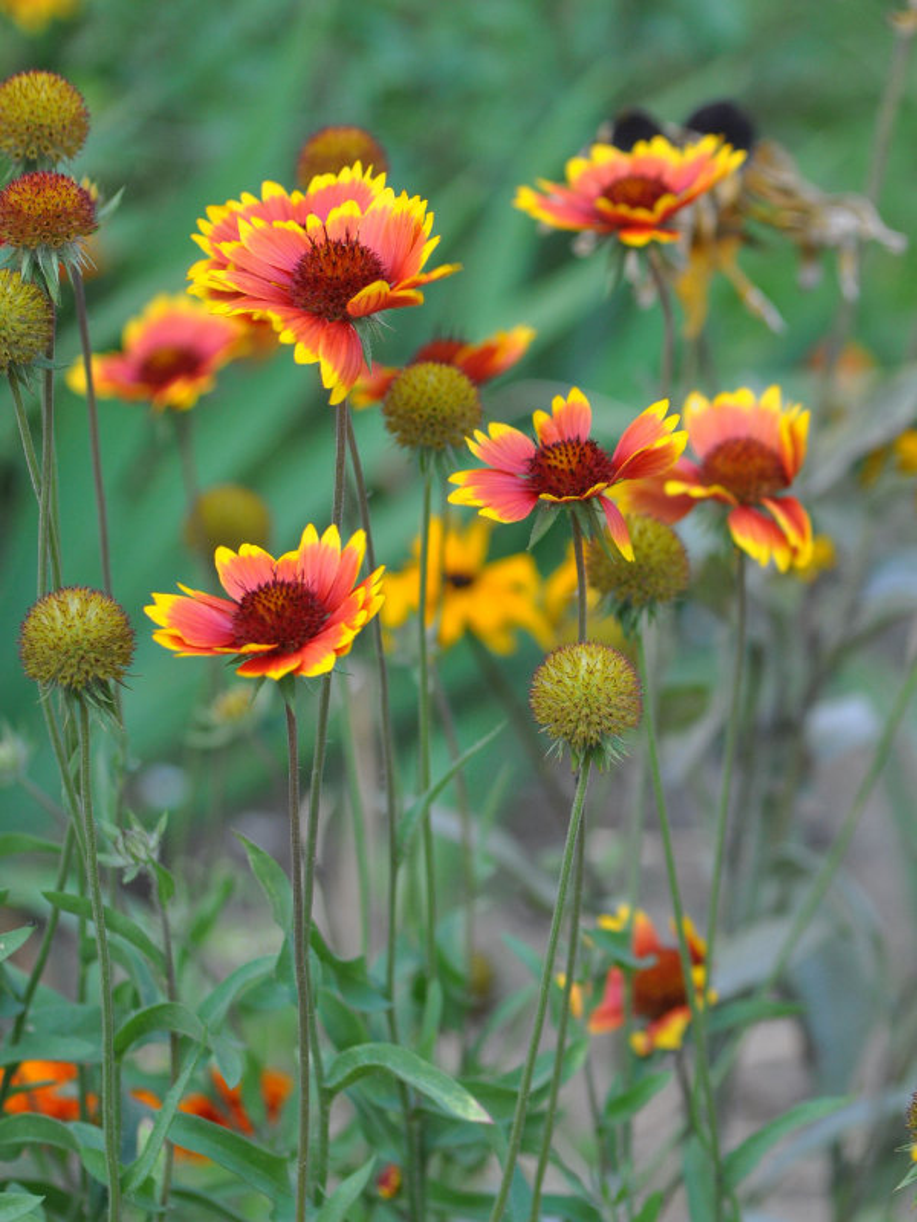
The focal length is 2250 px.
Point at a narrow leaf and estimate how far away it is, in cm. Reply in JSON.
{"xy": [407, 1074], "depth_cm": 57.9}
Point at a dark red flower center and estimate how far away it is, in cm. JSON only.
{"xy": [278, 616], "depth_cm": 56.1}
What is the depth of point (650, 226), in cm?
70.8
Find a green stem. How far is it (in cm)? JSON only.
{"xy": [683, 937], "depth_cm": 63.1}
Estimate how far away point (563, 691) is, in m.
0.558
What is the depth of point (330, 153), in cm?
72.7
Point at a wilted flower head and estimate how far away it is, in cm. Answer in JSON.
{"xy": [586, 698], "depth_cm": 55.4}
